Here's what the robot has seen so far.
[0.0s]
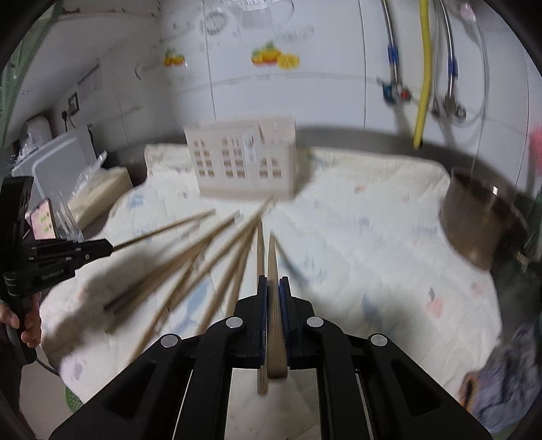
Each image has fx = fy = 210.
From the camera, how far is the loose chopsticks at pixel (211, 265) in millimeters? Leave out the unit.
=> 252
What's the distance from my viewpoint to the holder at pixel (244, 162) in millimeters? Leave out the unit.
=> 329
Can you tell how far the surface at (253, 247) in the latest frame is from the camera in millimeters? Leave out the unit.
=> 276
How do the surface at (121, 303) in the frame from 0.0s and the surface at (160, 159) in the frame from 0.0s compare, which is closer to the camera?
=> surface at (121, 303) in the frame from 0.0s
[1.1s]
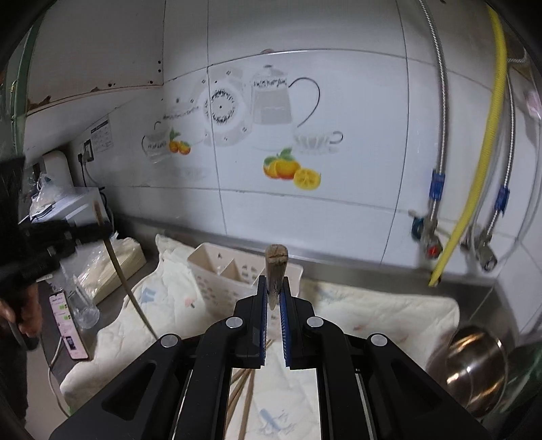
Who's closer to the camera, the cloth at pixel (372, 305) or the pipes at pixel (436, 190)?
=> pipes
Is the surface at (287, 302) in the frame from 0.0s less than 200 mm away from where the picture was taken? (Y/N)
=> Y
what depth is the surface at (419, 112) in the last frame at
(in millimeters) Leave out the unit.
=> 208
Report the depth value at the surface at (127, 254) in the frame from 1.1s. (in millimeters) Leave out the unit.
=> 509
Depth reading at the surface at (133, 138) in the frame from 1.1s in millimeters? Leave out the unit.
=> 425
